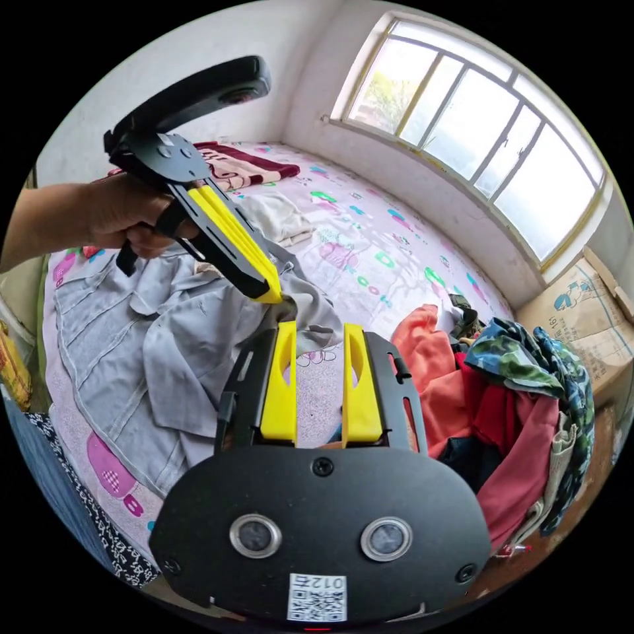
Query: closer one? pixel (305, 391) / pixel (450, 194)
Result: pixel (305, 391)
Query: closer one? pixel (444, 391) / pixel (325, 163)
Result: pixel (444, 391)
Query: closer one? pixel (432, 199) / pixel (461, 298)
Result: pixel (461, 298)
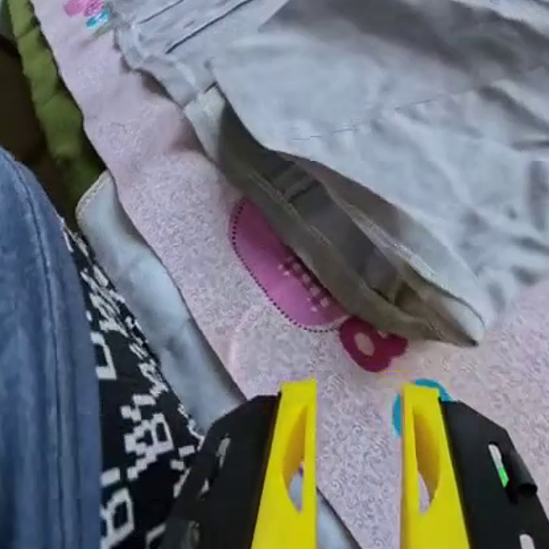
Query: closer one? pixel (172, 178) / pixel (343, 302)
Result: pixel (343, 302)
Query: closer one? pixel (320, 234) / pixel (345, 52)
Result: pixel (320, 234)
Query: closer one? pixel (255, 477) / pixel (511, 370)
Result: pixel (255, 477)
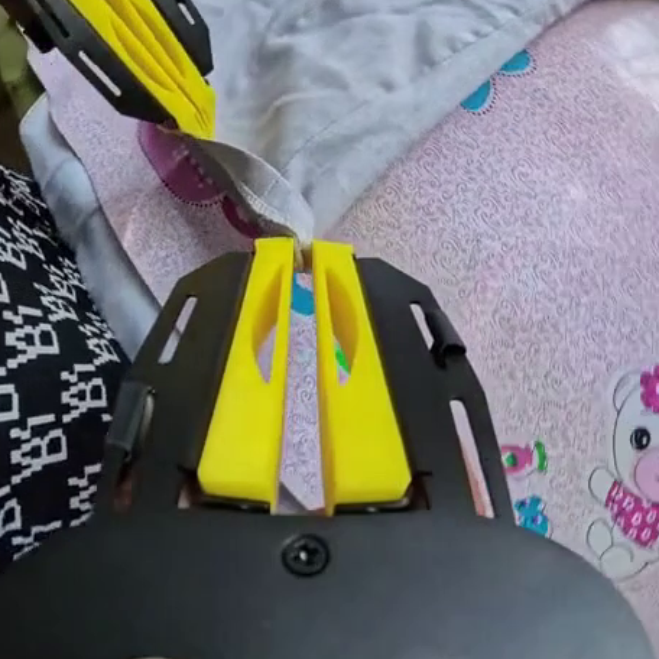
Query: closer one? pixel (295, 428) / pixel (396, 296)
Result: pixel (396, 296)
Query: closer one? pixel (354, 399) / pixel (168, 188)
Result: pixel (354, 399)
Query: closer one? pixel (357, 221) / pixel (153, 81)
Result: pixel (153, 81)
